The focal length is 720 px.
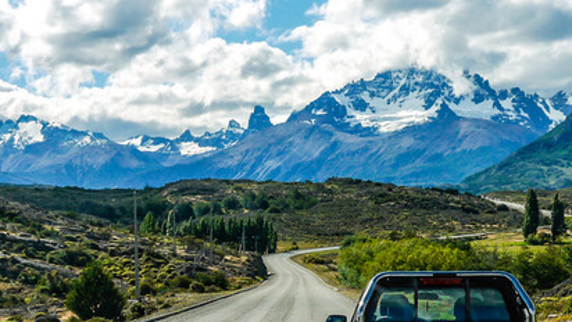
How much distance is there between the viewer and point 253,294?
63.3m

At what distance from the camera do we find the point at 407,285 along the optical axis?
28.1 ft

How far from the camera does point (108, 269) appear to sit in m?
71.5

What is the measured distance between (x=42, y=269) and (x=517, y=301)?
6612 centimetres

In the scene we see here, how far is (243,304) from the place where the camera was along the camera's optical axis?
49670 millimetres

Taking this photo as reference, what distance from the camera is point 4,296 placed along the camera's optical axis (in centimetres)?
6012

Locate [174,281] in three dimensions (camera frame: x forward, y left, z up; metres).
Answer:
(75.34, 11.53, -12.64)

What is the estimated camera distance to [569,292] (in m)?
34.6

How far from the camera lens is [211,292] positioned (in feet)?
237

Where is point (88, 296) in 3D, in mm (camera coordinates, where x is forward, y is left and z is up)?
(42526, 11479, -7983)

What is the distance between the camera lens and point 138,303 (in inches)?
1933

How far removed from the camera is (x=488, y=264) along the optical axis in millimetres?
63451

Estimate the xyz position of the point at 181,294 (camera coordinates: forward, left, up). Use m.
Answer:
(66.23, 9.52, -12.41)

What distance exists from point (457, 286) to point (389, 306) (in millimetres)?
839

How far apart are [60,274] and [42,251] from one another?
1103cm

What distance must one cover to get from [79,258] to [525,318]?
7512 cm
